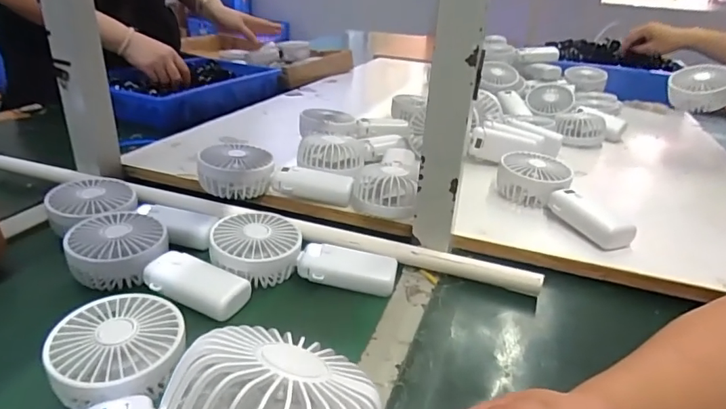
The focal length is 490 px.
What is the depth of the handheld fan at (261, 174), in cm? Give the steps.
Endpoints: (197, 169), (353, 180)
Actual span ≈ 18.7 cm
Span in pixels = √((353 − 197)² + (180 − 169)²) = 156 px
Distance = focal length × actual span ÷ span in pixels = 490 × 18.7 ÷ 156 = 58.7 cm
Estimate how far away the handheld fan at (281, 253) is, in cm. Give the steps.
Endpoints: (208, 246), (397, 261)
Actual span ≈ 19.0 cm
Span in pixels = √((397 − 208)² + (261 − 246)²) = 190 px
Distance = focal length × actual span ÷ span in pixels = 490 × 19.0 ÷ 190 = 49.0 cm
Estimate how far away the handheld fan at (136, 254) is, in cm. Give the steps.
Endpoints: (62, 240), (251, 287)
Actual span ≈ 18.4 cm
Span in pixels = √((251 − 62)² + (287 − 240)²) = 195 px
Distance = focal length × actual span ÷ span in pixels = 490 × 18.4 ÷ 195 = 46.2 cm
